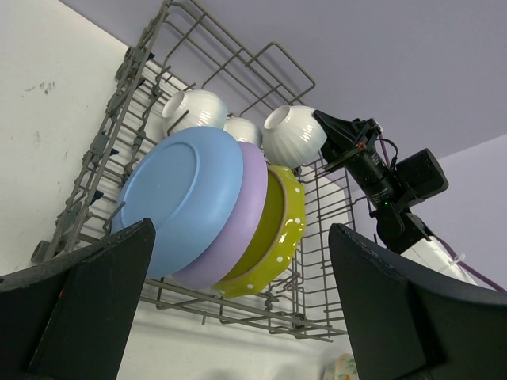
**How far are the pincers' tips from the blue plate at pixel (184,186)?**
~19.0 cm.

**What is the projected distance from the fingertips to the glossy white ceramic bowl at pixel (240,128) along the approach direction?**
~34.4 cm.

